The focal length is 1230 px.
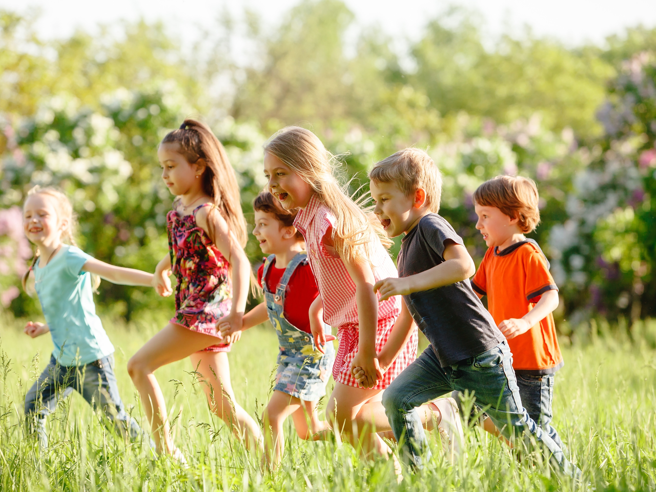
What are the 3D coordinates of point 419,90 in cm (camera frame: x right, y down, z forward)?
(511, -871, 6922)

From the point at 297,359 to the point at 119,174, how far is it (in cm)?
1353

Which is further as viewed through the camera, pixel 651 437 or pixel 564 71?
pixel 564 71

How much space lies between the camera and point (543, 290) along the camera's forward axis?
5671 mm

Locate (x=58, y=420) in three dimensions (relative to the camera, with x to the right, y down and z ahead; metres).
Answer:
(-1.31, 0.85, 5.99)

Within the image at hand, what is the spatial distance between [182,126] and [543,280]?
2.60 meters

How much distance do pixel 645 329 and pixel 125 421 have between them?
11.8 meters

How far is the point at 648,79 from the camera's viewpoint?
18.3 metres

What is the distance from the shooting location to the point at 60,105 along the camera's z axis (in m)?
19.9

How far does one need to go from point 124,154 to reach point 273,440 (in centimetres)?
1595

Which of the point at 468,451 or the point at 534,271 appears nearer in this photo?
the point at 468,451

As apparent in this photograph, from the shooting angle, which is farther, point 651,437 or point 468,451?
point 651,437

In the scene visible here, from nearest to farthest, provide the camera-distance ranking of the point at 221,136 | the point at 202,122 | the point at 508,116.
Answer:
the point at 202,122 → the point at 221,136 → the point at 508,116

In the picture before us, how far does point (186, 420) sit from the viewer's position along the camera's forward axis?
690 centimetres

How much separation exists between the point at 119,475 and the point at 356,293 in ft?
3.97

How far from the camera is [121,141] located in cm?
2087

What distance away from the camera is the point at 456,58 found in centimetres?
7993

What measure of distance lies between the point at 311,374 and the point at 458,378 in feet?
3.79

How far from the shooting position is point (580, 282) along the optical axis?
16.3 metres

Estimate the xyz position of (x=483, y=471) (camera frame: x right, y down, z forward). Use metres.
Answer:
(0.65, 0.94, 5.16)

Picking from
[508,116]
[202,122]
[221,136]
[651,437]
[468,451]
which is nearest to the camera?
[468,451]

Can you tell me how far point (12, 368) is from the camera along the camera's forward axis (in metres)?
9.75

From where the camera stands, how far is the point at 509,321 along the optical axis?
5169 millimetres
